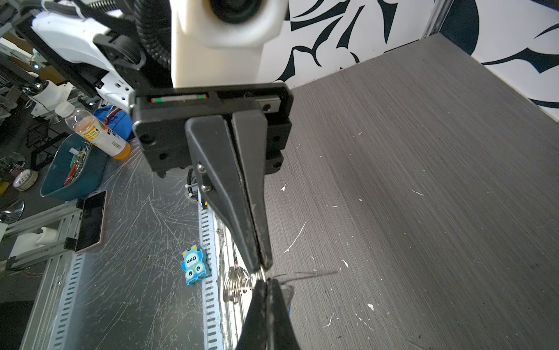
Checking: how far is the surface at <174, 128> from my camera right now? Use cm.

around 10.6 cm

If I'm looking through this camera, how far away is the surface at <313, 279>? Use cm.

around 38.9 cm

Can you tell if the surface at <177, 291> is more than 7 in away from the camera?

yes

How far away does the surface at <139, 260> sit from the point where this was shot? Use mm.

around 484 mm

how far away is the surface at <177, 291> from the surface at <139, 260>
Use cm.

around 13.6 cm

